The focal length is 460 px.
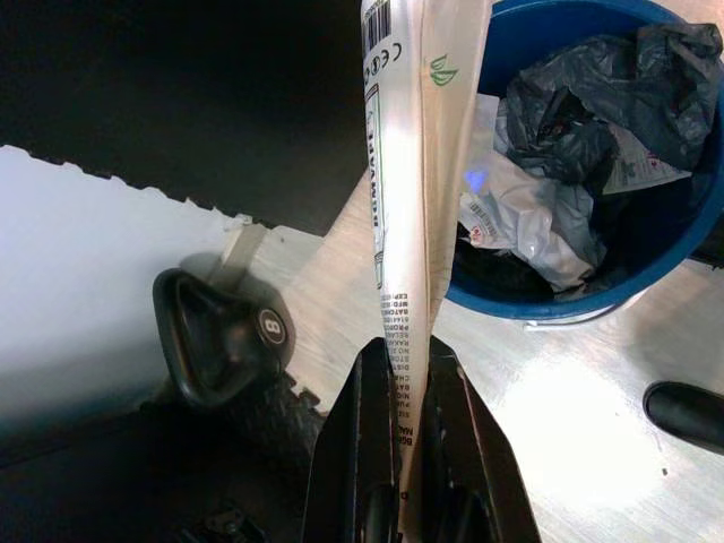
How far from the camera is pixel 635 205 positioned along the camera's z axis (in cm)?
52.2

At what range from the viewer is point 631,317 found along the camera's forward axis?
0.61 metres

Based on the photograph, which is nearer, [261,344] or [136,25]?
[136,25]

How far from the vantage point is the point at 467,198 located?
20.65 inches

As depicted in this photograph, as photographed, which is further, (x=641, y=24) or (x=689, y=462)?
(x=689, y=462)

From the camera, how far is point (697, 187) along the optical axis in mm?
385

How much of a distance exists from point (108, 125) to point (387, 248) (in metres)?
0.37

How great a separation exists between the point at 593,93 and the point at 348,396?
0.46 m

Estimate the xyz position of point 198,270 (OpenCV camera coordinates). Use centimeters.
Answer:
(-28.0, 0.1, 76.5)

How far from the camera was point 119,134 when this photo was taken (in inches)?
14.61

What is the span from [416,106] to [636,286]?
352 millimetres

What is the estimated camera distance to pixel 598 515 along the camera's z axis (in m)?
0.60

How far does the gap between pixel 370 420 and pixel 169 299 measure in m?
0.63

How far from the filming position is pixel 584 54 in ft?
1.40

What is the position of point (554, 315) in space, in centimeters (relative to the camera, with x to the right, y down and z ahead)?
(15.8, 3.7, 37.8)

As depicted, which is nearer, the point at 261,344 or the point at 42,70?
the point at 42,70

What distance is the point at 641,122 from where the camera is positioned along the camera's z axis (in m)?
0.40

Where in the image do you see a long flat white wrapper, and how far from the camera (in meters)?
(407, 170), 0.077 meters
